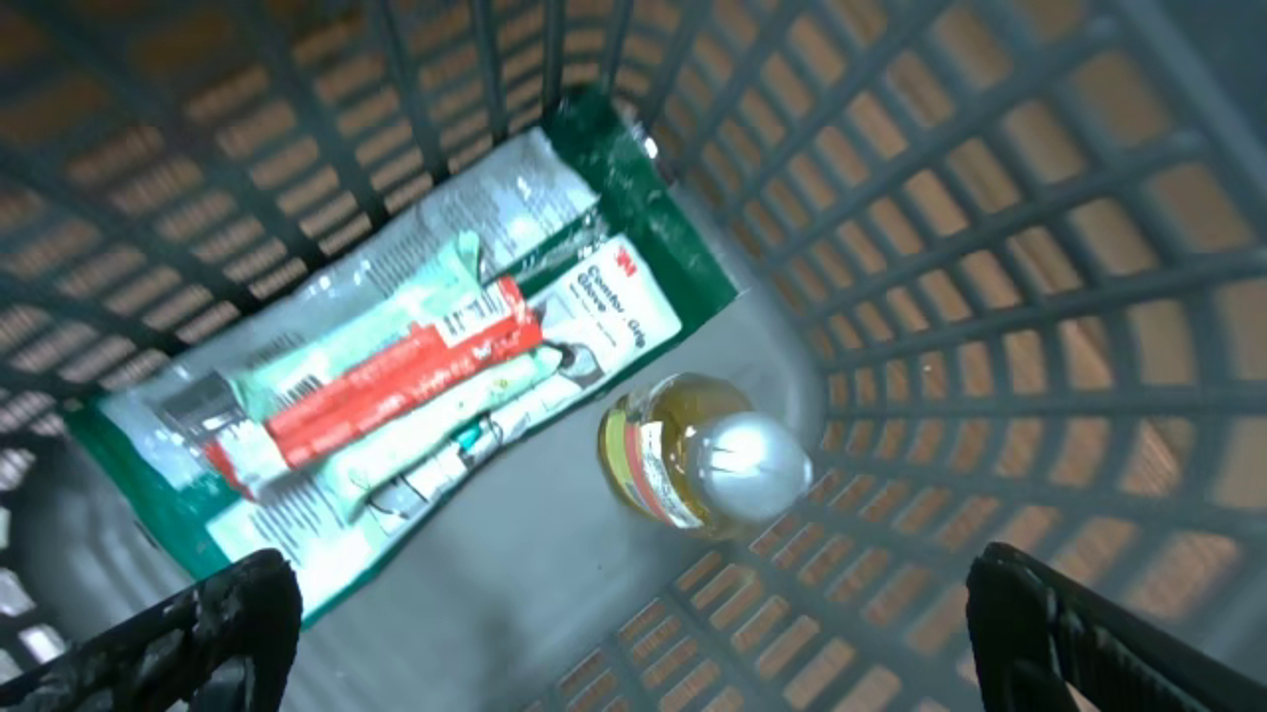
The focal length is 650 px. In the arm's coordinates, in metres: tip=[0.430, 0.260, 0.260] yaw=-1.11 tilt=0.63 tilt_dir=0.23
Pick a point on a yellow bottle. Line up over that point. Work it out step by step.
Yellow bottle: pixel (705, 465)
Going straight down, the gripper lands at: (554, 492)
Error right in the image ≈ 0.034 m
Error up in the image ≈ 0.017 m
Image right, in the arm's axes = (cos(yaw), sin(yaw)) = (cos(-1.11), sin(-1.11)) = (0.445, -0.896)
Image up, in the arm's axes = (-sin(yaw), cos(yaw)) = (0.896, 0.445)
Move = error right · image right + error up · image up = 0.034 · (0.445, -0.896) + 0.017 · (0.896, 0.445) = (0.030, -0.023) m
New position = tip + move = (0.430, 0.260) + (0.030, -0.023) = (0.460, 0.237) m
Length of the move = √(0.030² + (-0.023)²) = 0.038 m
Already lined up (within 0.02 m)? 0.038 ≥ 0.02, so no
